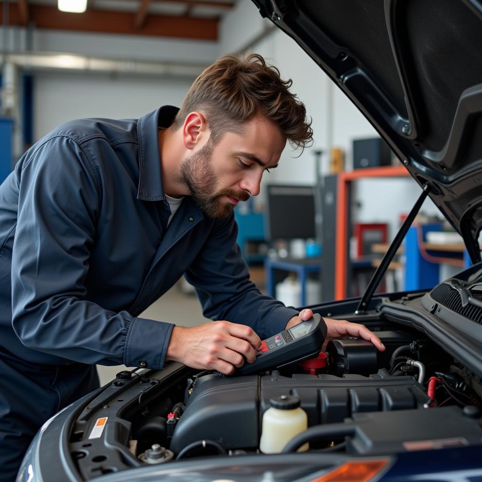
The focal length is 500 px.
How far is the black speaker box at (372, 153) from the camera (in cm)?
392.6
